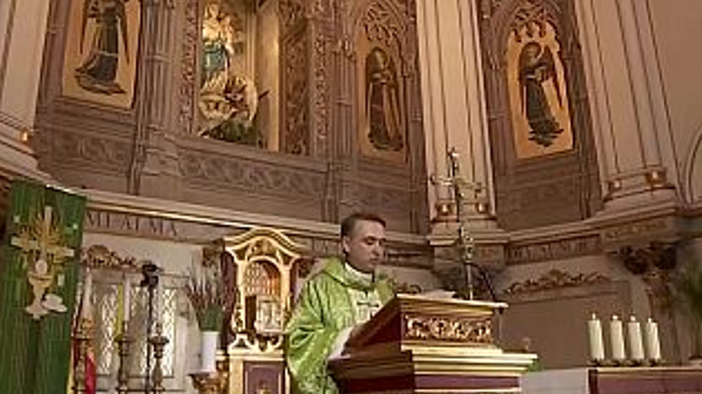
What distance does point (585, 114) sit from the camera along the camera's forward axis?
12.9 meters

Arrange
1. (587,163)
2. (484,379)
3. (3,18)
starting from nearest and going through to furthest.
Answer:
1. (484,379)
2. (3,18)
3. (587,163)

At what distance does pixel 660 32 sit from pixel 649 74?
733 millimetres

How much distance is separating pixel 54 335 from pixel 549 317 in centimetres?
752

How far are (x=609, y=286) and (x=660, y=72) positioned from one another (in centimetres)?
343

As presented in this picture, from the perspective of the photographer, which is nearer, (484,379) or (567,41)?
(484,379)

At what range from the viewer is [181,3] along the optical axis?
11.7m

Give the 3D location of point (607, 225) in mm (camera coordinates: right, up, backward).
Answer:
(3840, -399, -11717)

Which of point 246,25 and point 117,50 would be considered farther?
point 246,25

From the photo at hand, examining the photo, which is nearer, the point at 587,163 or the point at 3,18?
the point at 3,18

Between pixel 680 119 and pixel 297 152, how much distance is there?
603 cm

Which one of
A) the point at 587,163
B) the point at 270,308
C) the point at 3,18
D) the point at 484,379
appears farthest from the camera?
the point at 587,163

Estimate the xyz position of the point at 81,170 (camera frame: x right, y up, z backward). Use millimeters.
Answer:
(-3672, 380, -10267)

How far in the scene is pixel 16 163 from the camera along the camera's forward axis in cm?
849

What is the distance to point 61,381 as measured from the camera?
28.2 ft

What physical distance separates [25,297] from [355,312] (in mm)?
5657

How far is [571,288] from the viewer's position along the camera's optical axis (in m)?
12.3

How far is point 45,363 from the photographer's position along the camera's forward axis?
8.46 m

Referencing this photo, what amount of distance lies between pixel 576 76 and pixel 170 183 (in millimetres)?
7080

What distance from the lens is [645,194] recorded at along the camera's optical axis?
1144 cm

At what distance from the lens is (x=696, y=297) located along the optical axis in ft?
35.1

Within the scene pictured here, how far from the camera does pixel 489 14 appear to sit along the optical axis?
1426 cm

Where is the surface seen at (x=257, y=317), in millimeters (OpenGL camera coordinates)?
(-1284, -1609, -10571)
